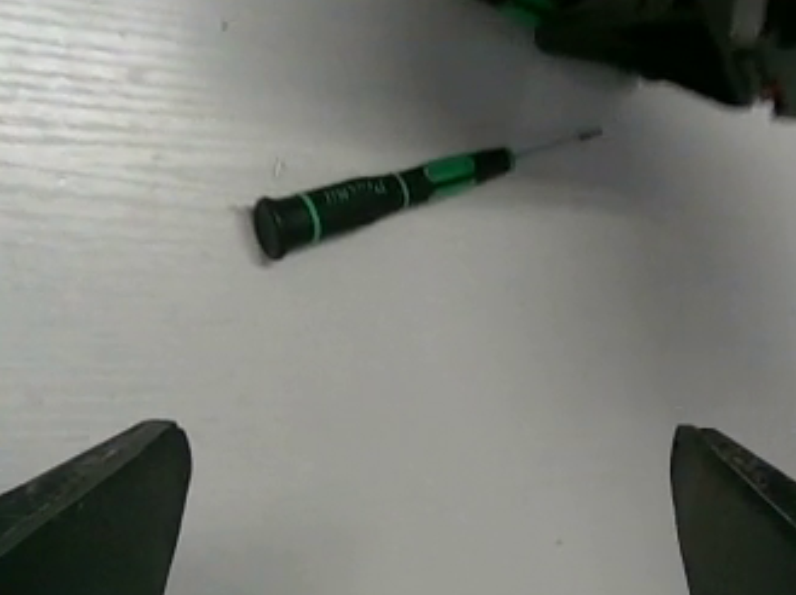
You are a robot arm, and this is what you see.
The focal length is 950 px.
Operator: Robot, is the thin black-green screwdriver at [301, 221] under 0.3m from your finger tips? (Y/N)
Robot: Y
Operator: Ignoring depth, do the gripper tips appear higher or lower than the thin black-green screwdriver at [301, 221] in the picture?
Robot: lower
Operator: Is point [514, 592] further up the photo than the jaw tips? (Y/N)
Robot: N
